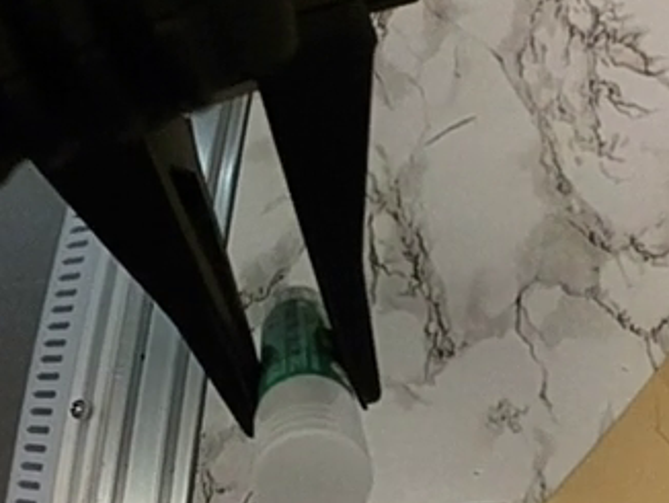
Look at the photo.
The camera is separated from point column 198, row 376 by 34.9 centimetres.
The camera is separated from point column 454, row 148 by 35.0 centimetres.
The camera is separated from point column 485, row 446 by 28.0 centimetres.
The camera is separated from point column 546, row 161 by 32.8 centimetres.
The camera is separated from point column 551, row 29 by 36.2 centimetres.
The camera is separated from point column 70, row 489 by 34.8 centimetres.
